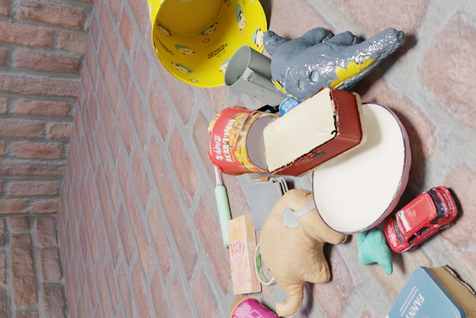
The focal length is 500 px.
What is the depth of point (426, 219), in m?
0.631
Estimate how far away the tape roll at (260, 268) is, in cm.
98.9
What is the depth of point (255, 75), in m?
0.880
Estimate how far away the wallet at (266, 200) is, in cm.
96.5
